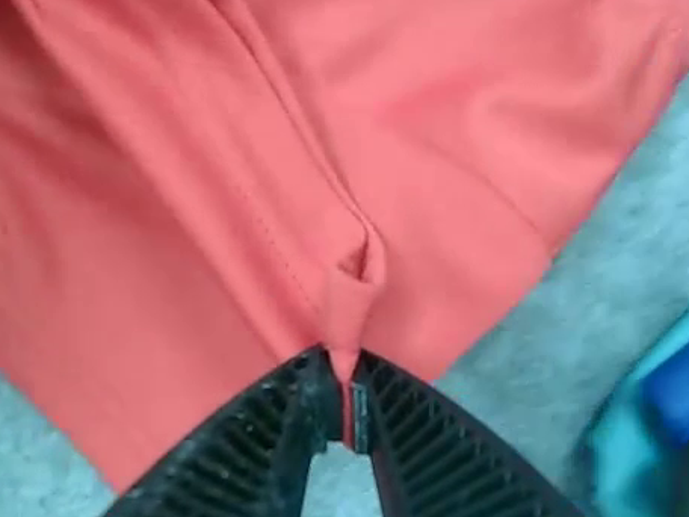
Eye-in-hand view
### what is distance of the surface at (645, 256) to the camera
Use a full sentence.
The camera's distance to the surface at (645, 256) comes out to 212 millimeters.

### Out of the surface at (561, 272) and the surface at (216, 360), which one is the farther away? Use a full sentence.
Seen from the camera, of the surface at (561, 272) and the surface at (216, 360) the further one is the surface at (561, 272).

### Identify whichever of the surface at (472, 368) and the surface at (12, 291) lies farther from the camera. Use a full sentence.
Looking at the surface at (472, 368) and the surface at (12, 291), the one further back is the surface at (472, 368).

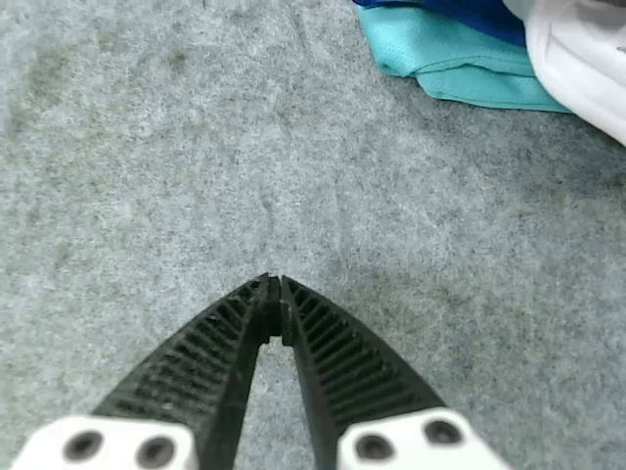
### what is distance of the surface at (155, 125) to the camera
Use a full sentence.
The camera's distance to the surface at (155, 125) comes out to 167 millimeters.

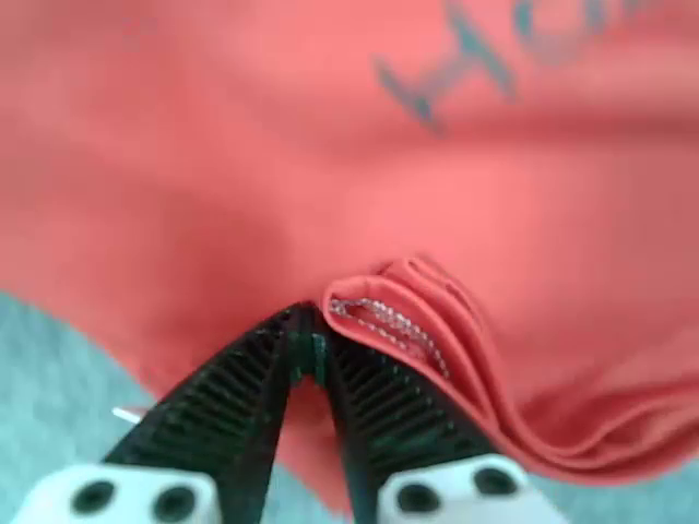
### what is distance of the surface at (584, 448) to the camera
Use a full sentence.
The camera's distance to the surface at (584, 448) comes out to 134 millimeters.

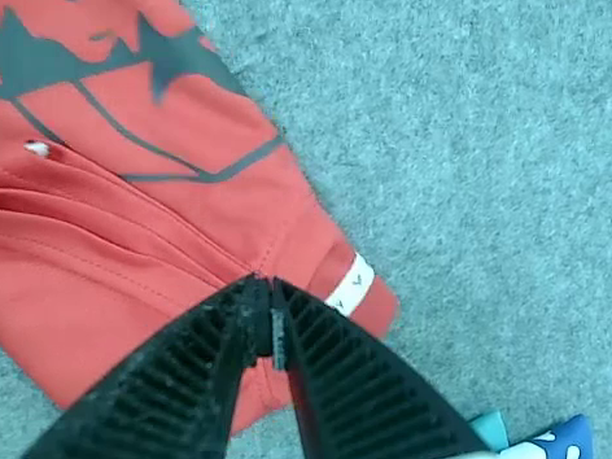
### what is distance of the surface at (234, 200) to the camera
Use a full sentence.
The camera's distance to the surface at (234, 200) comes out to 231 millimeters.

